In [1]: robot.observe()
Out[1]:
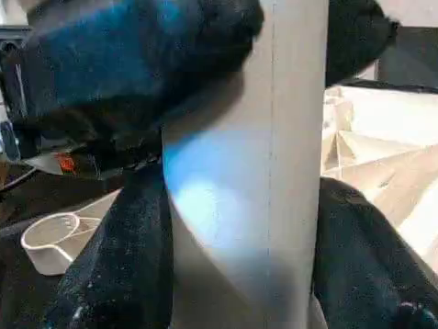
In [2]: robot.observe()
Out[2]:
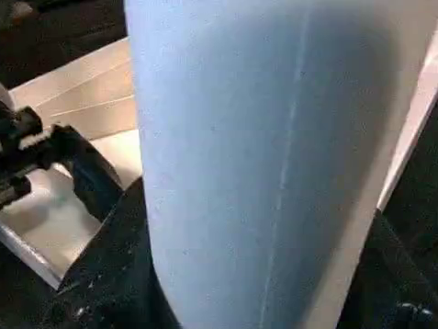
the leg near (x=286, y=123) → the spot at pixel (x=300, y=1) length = 15 millimeters
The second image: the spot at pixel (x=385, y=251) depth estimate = 73 millimeters
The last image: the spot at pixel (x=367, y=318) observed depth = 71 millimeters
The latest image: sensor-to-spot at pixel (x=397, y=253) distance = 73 millimeters
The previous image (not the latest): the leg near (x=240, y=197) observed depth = 78 millimeters
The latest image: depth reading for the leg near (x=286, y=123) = 48 millimeters
